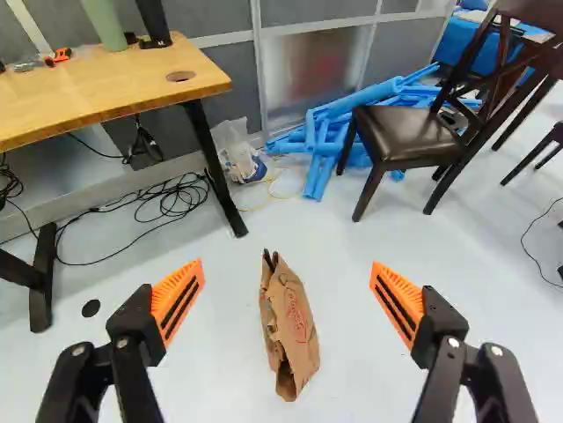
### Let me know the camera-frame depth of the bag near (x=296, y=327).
The range from the camera to the bag near (x=296, y=327) is 647 millimetres.

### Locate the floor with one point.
(x=357, y=370)

